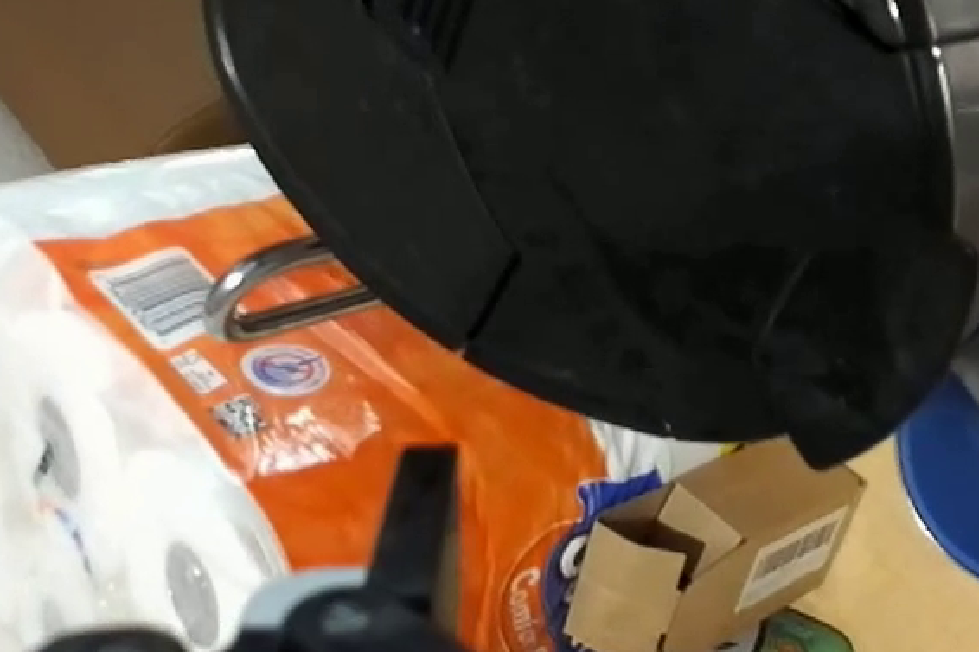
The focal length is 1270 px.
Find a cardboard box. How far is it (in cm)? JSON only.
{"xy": [710, 554], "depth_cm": 54.1}
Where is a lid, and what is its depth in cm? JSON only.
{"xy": [663, 56], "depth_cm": 20.9}
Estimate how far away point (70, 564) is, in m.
0.555
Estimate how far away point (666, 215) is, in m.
0.220
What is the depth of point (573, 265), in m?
0.240
